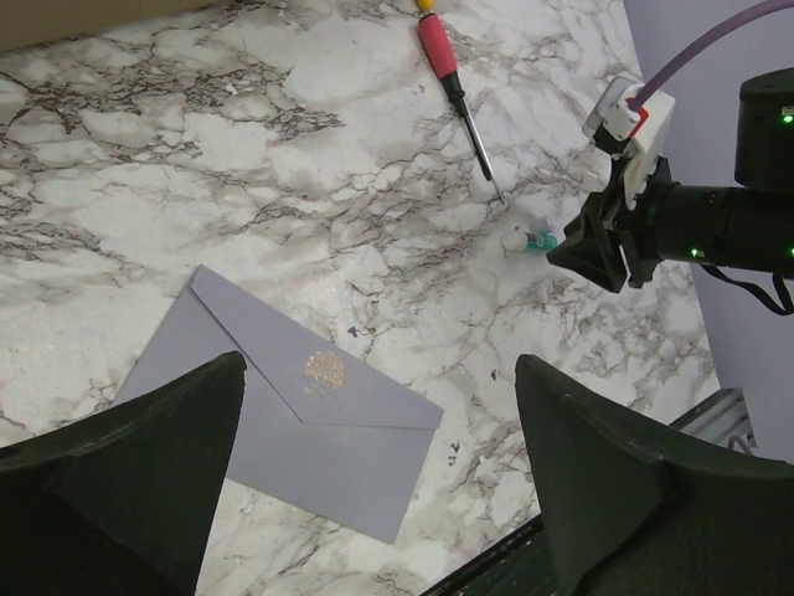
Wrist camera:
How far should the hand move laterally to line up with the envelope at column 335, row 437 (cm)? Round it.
4cm to the left
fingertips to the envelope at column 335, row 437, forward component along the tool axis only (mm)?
around 70mm
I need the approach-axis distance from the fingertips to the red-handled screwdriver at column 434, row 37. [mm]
around 400mm
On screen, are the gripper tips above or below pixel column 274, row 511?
above
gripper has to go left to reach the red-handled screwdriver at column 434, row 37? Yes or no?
no
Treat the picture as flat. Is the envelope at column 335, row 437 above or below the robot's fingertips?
below
